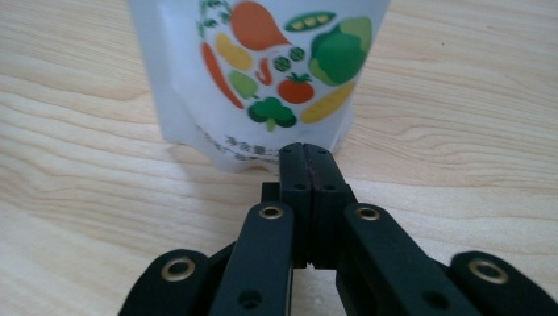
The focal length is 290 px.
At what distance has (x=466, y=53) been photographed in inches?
7.93

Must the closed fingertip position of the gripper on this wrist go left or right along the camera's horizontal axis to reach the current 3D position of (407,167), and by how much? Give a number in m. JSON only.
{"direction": "right", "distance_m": 0.055}

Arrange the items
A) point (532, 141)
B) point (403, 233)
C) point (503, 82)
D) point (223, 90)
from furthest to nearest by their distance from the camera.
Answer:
point (503, 82) > point (532, 141) > point (223, 90) > point (403, 233)

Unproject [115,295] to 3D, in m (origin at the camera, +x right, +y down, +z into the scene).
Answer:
(-0.060, 0.051, 0.104)

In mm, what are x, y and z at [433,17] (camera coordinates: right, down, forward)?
(125, -113, 228)

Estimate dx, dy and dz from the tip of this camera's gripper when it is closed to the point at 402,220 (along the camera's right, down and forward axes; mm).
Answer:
(45, 21, 13)

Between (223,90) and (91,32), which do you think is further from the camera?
(91,32)

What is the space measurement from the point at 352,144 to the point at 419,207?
0.044m

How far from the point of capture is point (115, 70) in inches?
6.97

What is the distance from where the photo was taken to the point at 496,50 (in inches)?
8.04

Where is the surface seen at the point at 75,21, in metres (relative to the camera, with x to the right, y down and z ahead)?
(-0.148, -0.100, 0.208)

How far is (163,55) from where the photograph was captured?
0.103m

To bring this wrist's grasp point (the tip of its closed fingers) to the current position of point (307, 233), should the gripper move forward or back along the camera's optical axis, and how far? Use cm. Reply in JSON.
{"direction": "back", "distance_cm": 3.3}

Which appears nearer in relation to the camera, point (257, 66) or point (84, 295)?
point (257, 66)

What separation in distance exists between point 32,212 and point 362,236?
0.137m

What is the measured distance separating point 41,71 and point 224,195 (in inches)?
5.77

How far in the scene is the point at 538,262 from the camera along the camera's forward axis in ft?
0.380

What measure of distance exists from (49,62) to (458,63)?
0.268 m

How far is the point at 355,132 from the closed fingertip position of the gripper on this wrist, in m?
0.057

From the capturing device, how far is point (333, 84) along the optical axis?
8.4 cm

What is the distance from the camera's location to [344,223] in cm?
7.2

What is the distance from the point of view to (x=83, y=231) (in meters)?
0.118

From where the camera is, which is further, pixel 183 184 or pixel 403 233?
pixel 183 184

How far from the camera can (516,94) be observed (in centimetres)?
17.8

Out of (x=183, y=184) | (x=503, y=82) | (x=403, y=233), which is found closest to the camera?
(x=403, y=233)

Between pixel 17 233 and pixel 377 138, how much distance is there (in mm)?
168
